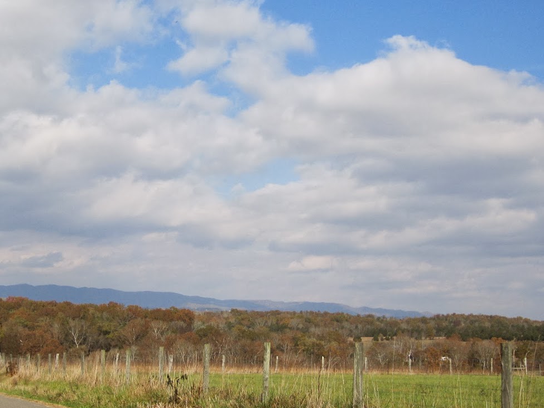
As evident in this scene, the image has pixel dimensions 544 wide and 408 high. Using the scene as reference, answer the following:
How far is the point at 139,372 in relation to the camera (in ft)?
69.5

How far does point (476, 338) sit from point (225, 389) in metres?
50.0

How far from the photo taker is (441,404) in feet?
54.7

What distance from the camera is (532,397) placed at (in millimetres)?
9910

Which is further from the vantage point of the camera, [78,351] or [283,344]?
[78,351]

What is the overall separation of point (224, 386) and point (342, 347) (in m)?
52.9

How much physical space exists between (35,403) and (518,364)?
1520 centimetres

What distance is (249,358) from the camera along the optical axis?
5185 cm

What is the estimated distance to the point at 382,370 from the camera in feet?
116

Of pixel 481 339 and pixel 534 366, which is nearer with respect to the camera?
pixel 534 366

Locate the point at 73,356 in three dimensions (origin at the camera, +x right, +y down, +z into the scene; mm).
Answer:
(-21700, 16752, 66916)

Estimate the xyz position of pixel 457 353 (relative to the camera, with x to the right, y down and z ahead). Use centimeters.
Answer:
(1405, 1147, 5008)

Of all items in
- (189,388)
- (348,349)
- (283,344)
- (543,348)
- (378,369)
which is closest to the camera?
(543,348)

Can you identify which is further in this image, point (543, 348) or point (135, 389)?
point (135, 389)

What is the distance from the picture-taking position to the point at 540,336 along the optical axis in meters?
14.1

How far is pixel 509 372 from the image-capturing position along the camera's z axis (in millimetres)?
8952

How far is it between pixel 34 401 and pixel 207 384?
8915mm

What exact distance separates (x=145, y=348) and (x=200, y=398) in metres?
52.2

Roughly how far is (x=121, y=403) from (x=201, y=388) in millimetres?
2861

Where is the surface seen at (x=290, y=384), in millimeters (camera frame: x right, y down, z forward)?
(479, 4835, 16983)

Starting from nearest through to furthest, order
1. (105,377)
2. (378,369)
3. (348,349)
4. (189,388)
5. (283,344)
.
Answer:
(189,388) < (105,377) < (378,369) < (283,344) < (348,349)

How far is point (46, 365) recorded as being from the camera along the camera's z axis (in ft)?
95.9

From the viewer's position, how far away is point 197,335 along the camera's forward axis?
2960 inches
